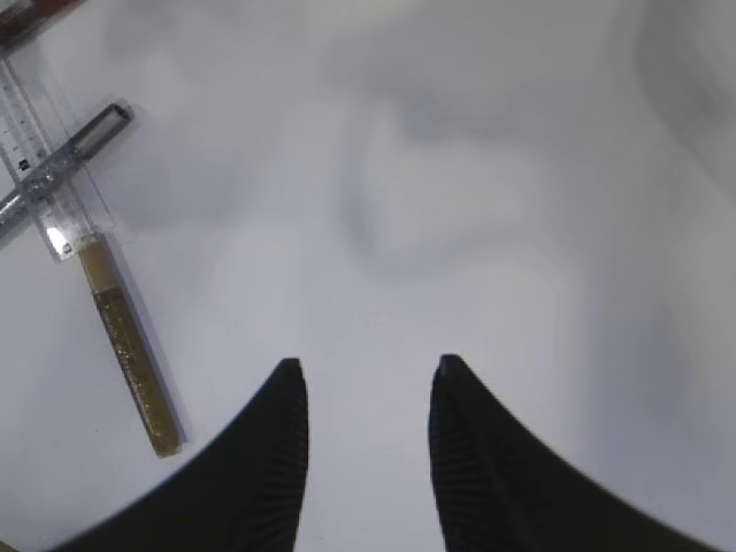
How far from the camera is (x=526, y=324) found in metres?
0.29

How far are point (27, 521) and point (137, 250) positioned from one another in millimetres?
185

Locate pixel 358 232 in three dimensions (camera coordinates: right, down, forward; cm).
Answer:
(-0.7, -1.2, 29.7)

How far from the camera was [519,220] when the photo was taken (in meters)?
0.28

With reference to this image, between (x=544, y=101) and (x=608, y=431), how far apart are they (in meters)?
0.17

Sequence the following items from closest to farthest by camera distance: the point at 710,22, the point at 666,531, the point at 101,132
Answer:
the point at 666,531
the point at 710,22
the point at 101,132

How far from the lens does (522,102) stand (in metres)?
0.28

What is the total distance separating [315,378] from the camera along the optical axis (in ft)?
1.01

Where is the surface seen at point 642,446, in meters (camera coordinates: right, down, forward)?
(0.136, 0.096, 0.286)

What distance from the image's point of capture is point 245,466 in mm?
78

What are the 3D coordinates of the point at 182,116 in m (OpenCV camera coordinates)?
(-0.101, -0.074, 0.305)

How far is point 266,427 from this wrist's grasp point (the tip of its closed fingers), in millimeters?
36

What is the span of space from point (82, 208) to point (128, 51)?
89 mm

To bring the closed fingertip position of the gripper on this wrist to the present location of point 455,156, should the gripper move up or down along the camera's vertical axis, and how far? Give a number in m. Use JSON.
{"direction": "up", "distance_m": 0.075}

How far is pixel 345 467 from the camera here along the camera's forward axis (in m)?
0.31

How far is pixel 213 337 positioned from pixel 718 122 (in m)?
0.28

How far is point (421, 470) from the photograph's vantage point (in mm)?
304

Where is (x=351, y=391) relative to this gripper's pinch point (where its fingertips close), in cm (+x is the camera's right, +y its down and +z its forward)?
(-0.9, 4.9, 18.4)

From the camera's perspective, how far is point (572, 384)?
288 millimetres

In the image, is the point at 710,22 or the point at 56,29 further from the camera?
the point at 56,29

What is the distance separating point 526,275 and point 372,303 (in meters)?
0.08

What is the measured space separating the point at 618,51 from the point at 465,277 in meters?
0.13

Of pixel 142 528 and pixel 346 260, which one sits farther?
pixel 346 260

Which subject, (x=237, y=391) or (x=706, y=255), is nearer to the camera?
(x=706, y=255)

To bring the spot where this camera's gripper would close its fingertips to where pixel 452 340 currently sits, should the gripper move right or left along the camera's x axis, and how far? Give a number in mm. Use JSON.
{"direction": "right", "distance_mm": 44}

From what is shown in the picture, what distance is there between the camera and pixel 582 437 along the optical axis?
29.0 centimetres

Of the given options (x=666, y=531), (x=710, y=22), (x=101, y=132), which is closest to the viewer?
(x=666, y=531)
